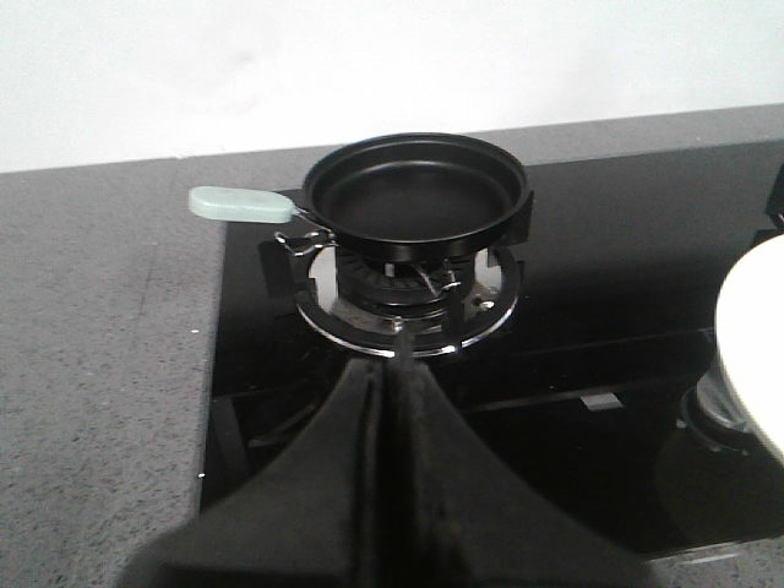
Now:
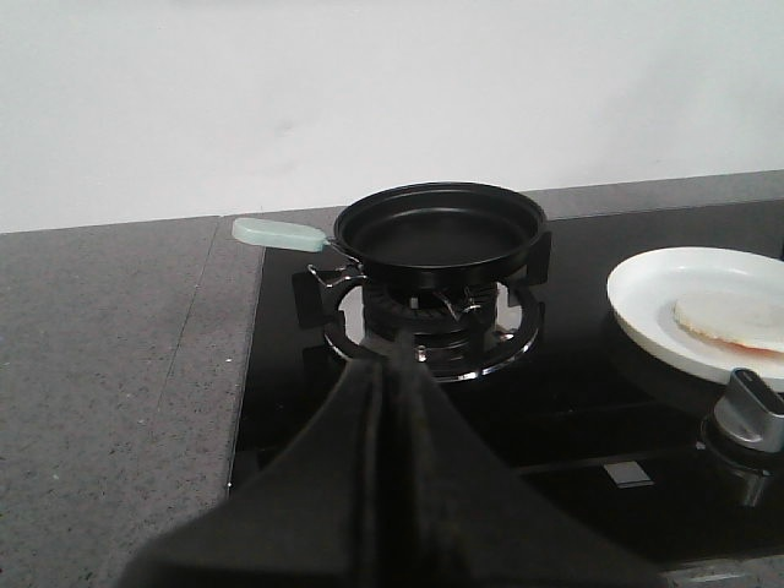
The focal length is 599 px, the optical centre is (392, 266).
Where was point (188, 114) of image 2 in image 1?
[135, 46]
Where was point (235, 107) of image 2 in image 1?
[188, 38]
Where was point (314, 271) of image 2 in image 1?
[282, 239]
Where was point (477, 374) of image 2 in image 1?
[456, 347]
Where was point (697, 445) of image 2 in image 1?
[677, 421]
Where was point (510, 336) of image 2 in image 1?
[490, 304]
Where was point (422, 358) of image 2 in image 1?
[399, 329]
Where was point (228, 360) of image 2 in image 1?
[194, 331]
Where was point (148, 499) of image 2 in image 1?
[117, 492]
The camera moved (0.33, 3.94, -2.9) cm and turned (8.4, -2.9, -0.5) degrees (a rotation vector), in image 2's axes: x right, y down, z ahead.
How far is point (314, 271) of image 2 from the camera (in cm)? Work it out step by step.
Same point in image 1: (282, 239)
Lens distortion: small
With the camera's turn undone = (282, 239) rotated by (-8.4, 2.9, 0.5) degrees = (313, 326)
Disparity in y = 326 − 271 = 55 px
Pixels from centre = 326 − 266 = 60 px
Depth = (focal length × move down − pixels from centre × move ahead) ÷ disparity = (599 × 3.94 − 60 × (-2.9)) ÷ 55 = (2360.06 − (-174)) ÷ 55 = 2534.06 ÷ 55 = 46.1 cm
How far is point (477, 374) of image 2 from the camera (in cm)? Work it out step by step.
Same point in image 1: (456, 347)
Lens distortion: small
With the camera's turn undone = (456, 347) rotated by (-8.4, 2.9, 0.5) degrees = (488, 441)
Disparity in y = 441 − 374 = 67 px
Pixels from centre = 441 − 266 = 175 px
Depth = (focal length × move down − pixels from centre × move ahead) ÷ disparity = (599 × 3.94 − 175 × (-2.9)) ÷ 67 = (2360.06 − (-507.5)) ÷ 67 = 2867.56 ÷ 67 = 42.8 cm
